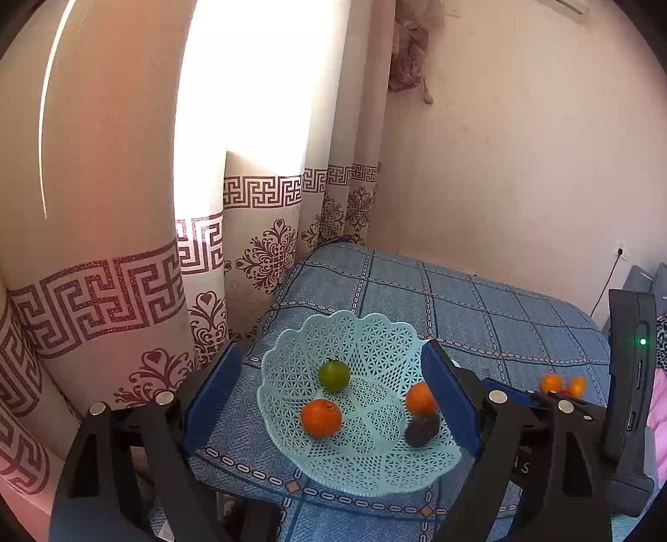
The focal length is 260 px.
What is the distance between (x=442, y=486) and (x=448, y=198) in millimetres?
1146

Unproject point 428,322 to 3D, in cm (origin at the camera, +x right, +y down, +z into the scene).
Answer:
(15.7, 8.4, 40.9)

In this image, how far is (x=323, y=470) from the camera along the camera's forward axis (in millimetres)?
170

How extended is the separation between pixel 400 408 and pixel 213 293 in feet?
0.773

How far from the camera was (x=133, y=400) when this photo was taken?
0.139 meters

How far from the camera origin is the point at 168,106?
101 mm

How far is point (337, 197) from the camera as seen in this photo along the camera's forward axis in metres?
0.665

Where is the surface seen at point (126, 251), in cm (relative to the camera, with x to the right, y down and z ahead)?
(-11.4, -1.1, 11.2)

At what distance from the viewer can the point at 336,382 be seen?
0.263 m

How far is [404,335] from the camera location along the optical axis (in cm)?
31.2

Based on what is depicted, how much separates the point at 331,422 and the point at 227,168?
348 mm

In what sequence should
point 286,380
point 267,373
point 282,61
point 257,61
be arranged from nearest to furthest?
point 267,373, point 286,380, point 257,61, point 282,61

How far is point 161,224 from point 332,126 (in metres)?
0.460

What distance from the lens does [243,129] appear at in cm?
32.0

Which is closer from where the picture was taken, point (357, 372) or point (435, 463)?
point (435, 463)

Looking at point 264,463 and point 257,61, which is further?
point 257,61

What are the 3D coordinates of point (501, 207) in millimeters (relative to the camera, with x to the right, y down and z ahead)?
(789, -297, 1027)

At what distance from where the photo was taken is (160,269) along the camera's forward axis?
0.131m

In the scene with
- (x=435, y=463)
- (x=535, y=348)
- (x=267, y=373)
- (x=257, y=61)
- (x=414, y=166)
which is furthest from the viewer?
(x=414, y=166)

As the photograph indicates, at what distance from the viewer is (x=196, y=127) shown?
16.4cm

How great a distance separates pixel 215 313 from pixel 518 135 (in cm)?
133.5

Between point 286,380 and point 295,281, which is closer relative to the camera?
point 286,380

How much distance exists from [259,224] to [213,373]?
34.2 centimetres
